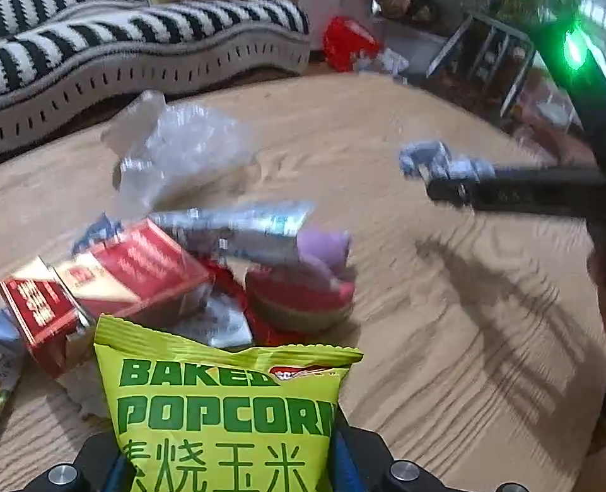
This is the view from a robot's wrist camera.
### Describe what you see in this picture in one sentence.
A bright snack bag is in the foreground by a gripper, with a pile of wrappers, a red carton and clear crumpled plastic on a wooden table, and another dark gripper arm on the right holding a small crumpled item.

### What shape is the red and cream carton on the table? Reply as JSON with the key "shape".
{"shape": "rectangular box"}

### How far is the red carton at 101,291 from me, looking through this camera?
It's about 151 millimeters away.

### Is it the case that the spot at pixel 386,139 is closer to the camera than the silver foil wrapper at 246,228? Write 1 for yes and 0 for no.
0

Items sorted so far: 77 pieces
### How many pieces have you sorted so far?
77 pieces

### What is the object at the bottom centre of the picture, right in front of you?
It is a bag of baked popcorn.

